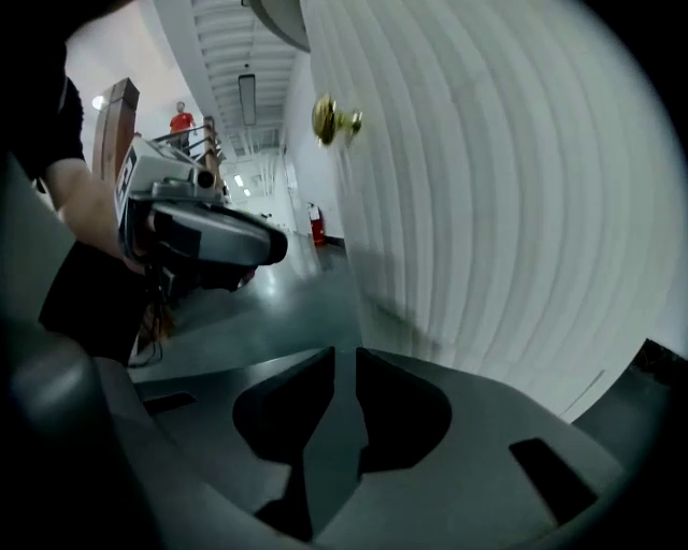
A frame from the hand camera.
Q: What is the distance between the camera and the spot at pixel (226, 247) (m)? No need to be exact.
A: about 0.08 m
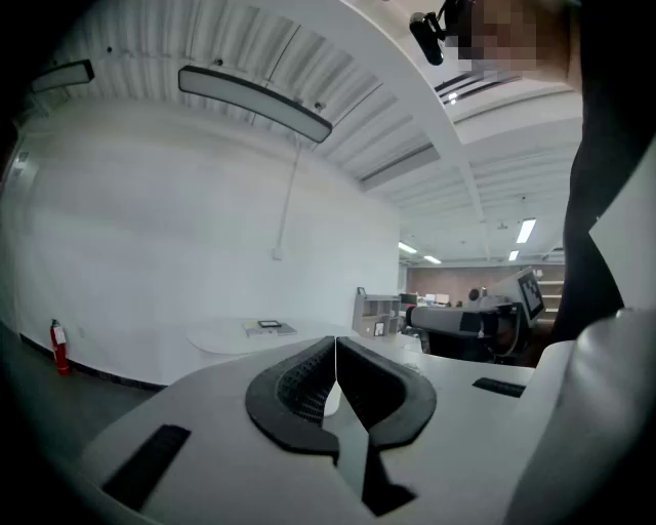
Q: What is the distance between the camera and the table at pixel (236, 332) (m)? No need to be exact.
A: about 0.85 m
